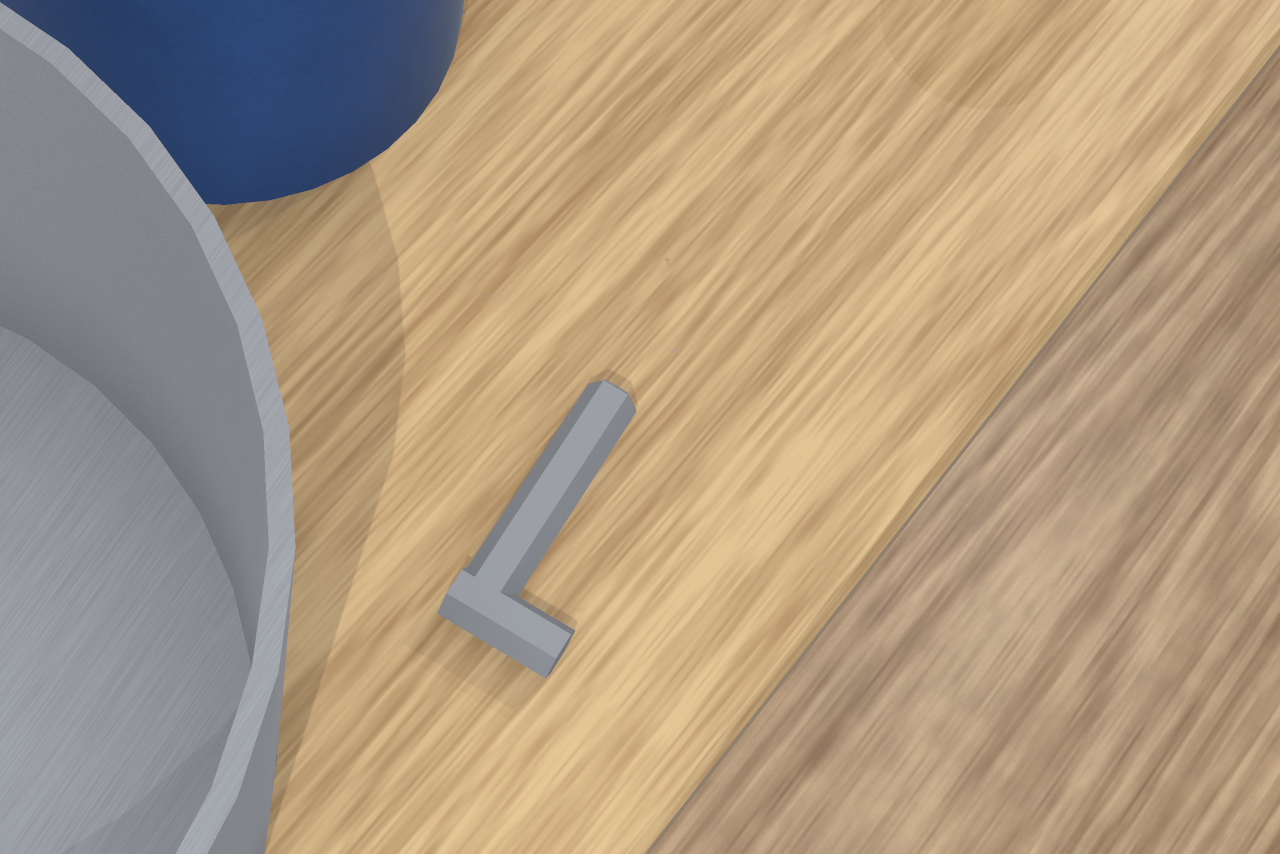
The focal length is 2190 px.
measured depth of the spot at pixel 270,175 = 14.5 inches
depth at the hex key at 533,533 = 13.7 inches
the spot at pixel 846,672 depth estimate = 52.3 inches
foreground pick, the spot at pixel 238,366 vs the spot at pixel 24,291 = the spot at pixel 238,366
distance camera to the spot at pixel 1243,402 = 57.0 inches
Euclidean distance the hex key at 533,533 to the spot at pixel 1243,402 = 46.2 inches
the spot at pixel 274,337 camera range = 14.4 inches
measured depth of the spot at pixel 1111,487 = 55.4 inches
